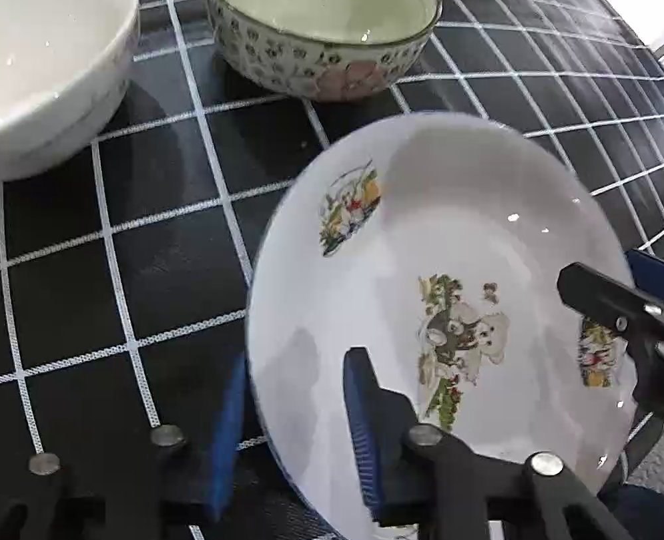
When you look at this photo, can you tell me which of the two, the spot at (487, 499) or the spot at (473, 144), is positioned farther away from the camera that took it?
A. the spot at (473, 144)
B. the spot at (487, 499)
A

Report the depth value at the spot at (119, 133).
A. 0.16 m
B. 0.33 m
A

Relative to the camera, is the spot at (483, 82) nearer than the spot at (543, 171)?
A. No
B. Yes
A

